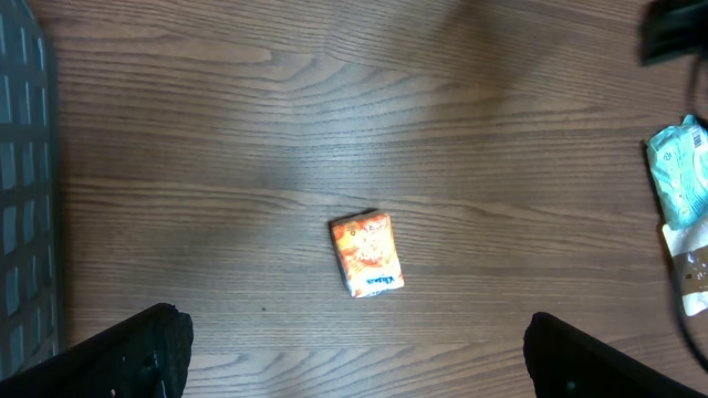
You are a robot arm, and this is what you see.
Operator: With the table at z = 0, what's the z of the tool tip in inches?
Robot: 9.8
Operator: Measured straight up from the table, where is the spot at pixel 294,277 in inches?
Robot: 0.0
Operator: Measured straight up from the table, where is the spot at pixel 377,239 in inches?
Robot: 1.2
